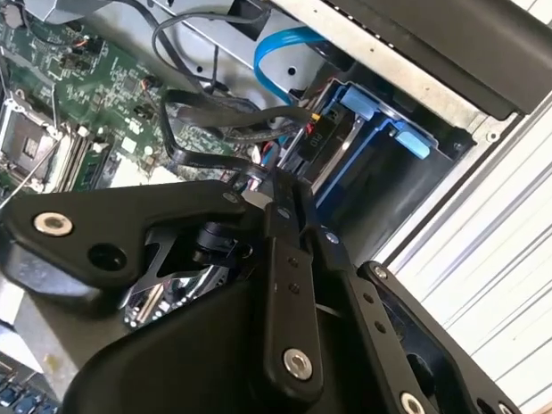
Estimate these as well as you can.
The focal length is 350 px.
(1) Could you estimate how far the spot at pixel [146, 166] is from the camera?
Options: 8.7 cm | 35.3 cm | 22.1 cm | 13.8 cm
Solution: 35.3 cm
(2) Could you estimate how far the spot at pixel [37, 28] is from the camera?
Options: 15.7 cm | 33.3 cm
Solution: 33.3 cm
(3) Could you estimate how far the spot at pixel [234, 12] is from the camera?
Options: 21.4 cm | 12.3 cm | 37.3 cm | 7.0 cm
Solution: 21.4 cm
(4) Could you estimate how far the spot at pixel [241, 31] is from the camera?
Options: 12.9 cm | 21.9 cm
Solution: 21.9 cm
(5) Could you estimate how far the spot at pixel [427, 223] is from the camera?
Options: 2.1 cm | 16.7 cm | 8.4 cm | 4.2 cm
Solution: 16.7 cm
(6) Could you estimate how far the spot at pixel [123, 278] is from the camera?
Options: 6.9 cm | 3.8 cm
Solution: 6.9 cm
